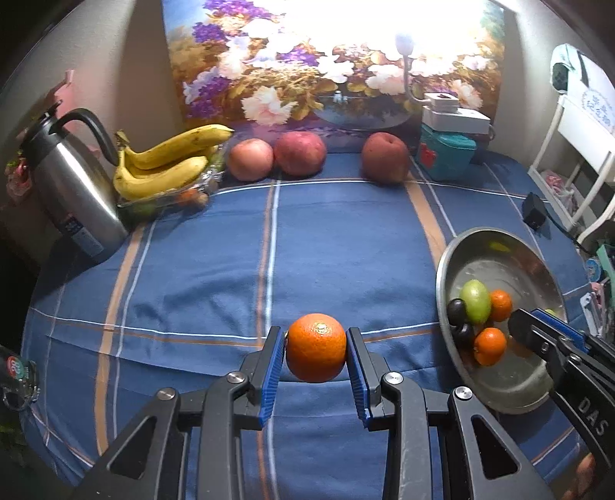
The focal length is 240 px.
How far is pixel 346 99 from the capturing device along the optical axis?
0.303m

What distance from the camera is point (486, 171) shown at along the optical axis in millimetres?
363

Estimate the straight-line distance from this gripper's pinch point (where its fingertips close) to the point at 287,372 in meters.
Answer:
0.098

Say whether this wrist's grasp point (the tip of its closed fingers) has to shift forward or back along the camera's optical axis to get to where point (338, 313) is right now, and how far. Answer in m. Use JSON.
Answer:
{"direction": "forward", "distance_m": 0.103}

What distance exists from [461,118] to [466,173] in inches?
5.19

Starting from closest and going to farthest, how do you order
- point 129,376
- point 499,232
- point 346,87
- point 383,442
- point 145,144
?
point 383,442 → point 129,376 → point 499,232 → point 346,87 → point 145,144

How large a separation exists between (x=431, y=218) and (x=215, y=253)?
0.950 ft

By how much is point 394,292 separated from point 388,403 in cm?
18.4

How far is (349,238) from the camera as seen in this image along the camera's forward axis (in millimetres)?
278

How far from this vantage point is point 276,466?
0.158 meters

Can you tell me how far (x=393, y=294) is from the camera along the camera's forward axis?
9.40 inches

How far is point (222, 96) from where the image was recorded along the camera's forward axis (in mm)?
285

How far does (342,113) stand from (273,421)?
1.404 ft

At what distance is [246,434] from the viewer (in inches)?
6.84

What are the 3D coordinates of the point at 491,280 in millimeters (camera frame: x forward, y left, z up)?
(242, -236, -13)

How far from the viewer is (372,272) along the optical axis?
25.3cm

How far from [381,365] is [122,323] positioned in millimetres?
313

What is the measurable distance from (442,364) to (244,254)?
25.2 centimetres

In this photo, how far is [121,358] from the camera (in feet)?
0.677

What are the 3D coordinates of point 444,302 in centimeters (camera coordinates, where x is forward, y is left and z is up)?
(20.0, -12.8, -3.0)

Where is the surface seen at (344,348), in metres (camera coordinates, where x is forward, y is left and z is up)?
(0.106, -0.016, -0.037)

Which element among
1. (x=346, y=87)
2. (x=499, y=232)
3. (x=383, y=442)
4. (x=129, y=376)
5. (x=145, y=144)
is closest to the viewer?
(x=383, y=442)

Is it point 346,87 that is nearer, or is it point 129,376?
point 129,376

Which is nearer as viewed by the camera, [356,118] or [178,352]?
[178,352]

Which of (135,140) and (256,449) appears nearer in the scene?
(256,449)

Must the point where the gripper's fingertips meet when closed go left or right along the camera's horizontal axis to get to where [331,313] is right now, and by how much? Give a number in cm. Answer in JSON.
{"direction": "right", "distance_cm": 2.1}

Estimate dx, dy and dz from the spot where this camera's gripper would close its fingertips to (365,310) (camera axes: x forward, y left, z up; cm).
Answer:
(10.3, -5.5, -0.5)
